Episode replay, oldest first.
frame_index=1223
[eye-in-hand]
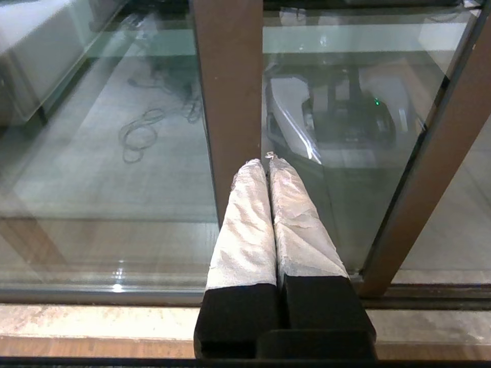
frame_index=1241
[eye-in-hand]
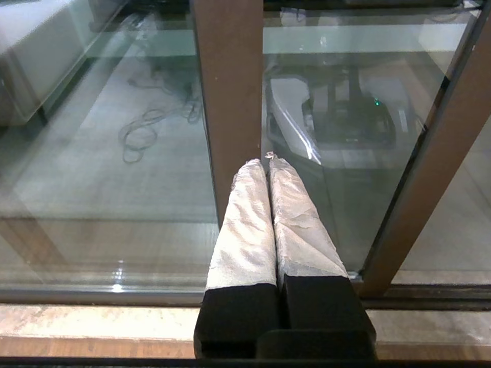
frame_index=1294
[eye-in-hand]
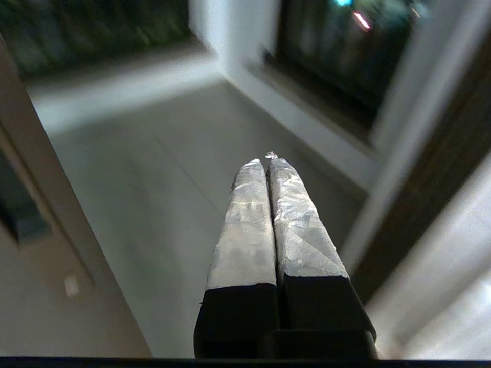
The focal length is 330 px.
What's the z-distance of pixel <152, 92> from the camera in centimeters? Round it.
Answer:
191 centimetres.
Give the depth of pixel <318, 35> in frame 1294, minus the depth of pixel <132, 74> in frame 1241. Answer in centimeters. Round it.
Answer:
99 centimetres.
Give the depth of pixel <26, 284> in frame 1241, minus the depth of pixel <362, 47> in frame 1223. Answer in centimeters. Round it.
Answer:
47 centimetres.
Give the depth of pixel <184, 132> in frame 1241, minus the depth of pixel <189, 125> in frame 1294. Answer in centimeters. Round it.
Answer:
-124 centimetres.
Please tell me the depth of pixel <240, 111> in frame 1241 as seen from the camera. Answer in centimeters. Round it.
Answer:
47 centimetres.
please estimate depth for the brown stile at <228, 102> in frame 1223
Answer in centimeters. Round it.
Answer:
46 centimetres.
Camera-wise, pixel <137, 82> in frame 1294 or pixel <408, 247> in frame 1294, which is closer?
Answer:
Pixel <408, 247> in frame 1294.
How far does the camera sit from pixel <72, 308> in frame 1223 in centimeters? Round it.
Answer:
94 centimetres.
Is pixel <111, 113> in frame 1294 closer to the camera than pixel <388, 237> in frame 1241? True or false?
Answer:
False.
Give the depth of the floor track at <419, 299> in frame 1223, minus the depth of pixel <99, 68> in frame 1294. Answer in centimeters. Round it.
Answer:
-75 centimetres.
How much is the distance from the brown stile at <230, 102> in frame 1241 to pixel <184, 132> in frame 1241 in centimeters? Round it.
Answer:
12 centimetres.
